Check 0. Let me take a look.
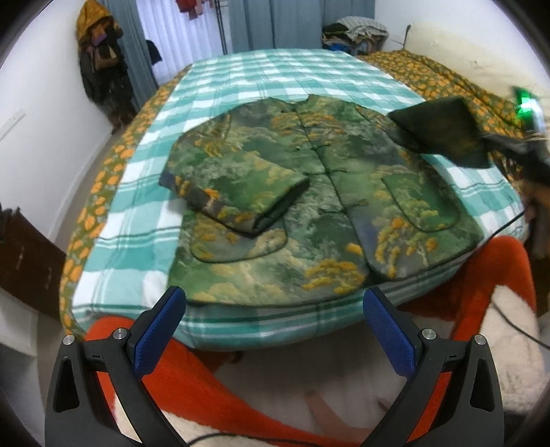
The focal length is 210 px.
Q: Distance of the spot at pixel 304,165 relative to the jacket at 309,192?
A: Roughly 7.9 centimetres in a straight line.
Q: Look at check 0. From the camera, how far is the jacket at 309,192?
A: 33.6 centimetres.
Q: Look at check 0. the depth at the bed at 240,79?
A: Its depth is about 80.8 centimetres.
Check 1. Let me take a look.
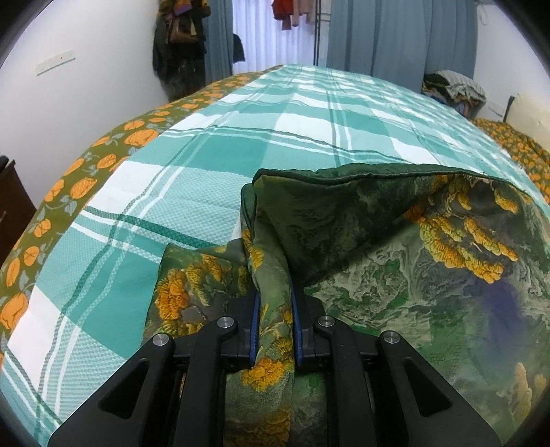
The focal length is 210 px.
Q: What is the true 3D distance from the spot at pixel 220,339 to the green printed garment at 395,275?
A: Roughly 10.4 centimetres.
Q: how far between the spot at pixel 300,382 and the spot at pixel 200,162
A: Estimated: 21.2 centimetres.
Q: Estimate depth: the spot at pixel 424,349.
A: 8.0 centimetres from the camera.
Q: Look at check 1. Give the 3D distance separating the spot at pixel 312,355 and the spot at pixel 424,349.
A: Just about 7.6 centimetres.
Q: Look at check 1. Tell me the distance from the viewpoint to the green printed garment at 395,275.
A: 11.2 centimetres.
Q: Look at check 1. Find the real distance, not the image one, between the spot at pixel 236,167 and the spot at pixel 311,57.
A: Close to 262.9 centimetres.
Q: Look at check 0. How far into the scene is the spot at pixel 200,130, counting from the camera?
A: The camera is 48.8 centimetres from the spot at pixel 200,130.
